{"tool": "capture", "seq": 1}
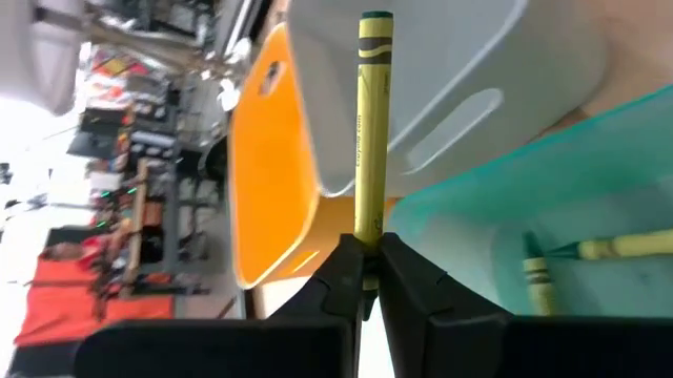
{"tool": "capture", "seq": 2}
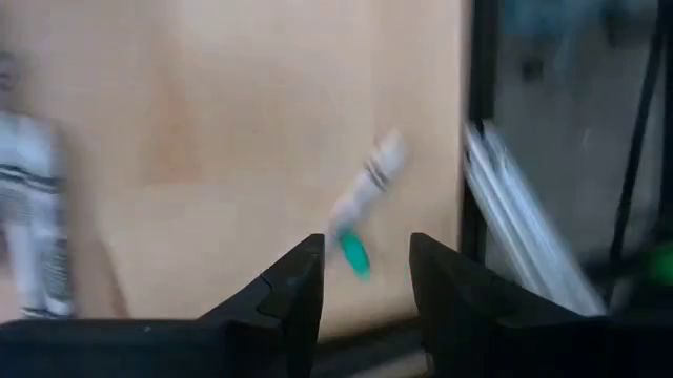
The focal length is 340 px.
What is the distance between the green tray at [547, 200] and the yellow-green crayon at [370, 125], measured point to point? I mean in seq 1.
12.1 cm

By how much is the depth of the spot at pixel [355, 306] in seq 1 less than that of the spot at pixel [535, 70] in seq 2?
12.9 cm

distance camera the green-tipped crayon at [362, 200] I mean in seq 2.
18.0 cm

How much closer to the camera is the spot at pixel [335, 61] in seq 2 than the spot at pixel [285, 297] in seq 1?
22.8 cm

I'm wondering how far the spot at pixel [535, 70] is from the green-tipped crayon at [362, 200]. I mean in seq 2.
12.4 cm

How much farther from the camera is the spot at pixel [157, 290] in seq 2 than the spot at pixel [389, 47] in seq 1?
7.5 cm

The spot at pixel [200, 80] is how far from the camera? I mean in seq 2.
14.2 cm

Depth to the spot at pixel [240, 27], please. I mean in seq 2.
14.1 cm

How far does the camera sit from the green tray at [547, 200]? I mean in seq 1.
16.3 cm

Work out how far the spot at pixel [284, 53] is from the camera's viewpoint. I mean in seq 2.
14.9 cm

